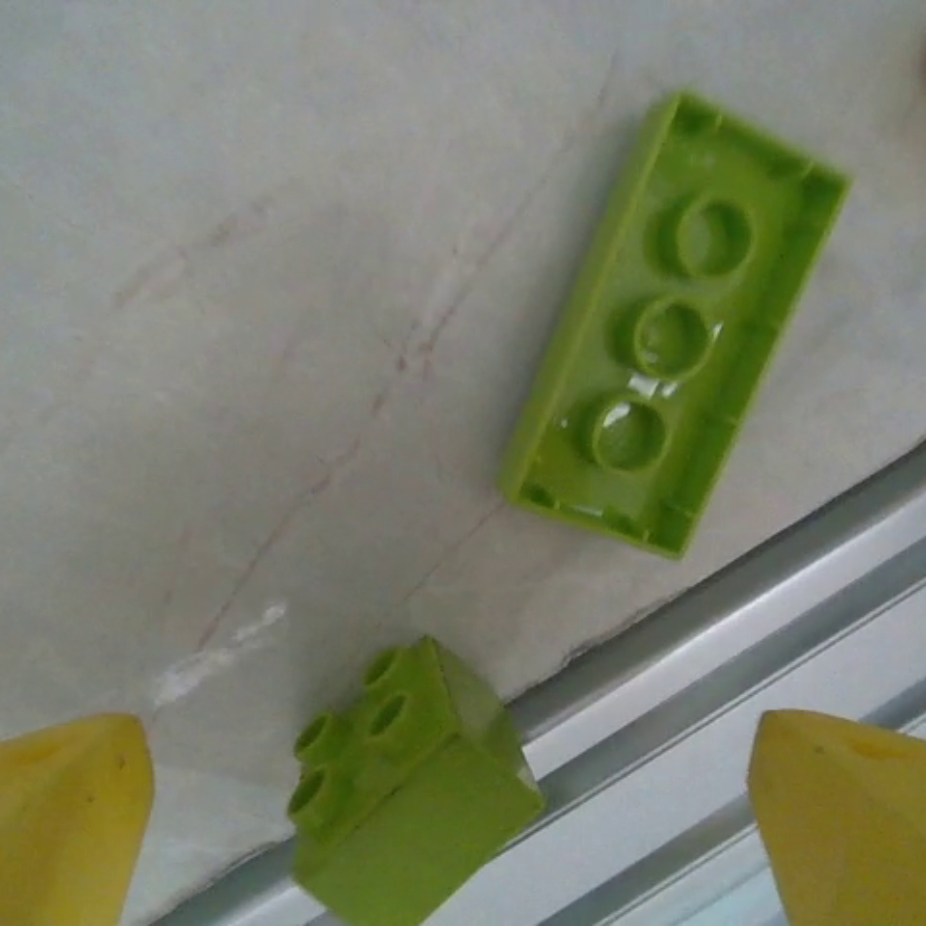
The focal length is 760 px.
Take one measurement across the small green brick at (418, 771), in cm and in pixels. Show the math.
True size ≈ 4.1 cm
Opposite edges: (297, 883), (498, 700)
Apparent size = sqrt((498 - 297)^2 + (883 - 700)^2) = 272 px
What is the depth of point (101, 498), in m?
0.116
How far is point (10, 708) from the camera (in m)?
0.121
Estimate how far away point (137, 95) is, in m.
0.104
